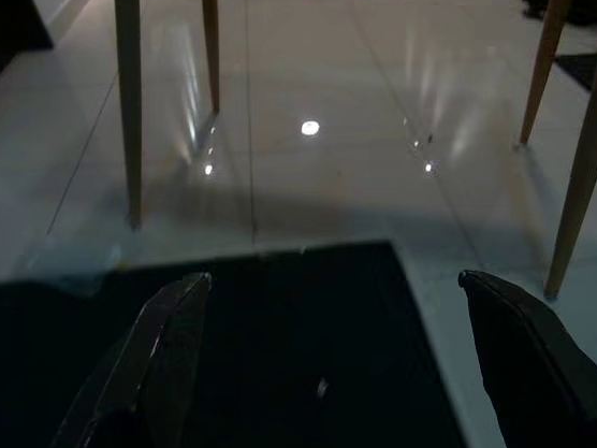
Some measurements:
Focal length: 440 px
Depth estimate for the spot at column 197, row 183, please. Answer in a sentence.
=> Measured from the camera, the spot at column 197, row 183 is 1187 millimetres away.
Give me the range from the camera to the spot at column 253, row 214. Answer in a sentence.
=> The depth of the spot at column 253, row 214 is 1097 millimetres.
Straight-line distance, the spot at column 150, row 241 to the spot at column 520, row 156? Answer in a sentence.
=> Between the spot at column 150, row 241 and the spot at column 520, row 156, the distance is 1047 millimetres.
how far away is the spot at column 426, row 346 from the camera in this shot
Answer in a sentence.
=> The spot at column 426, row 346 sits 845 millimetres from the camera.
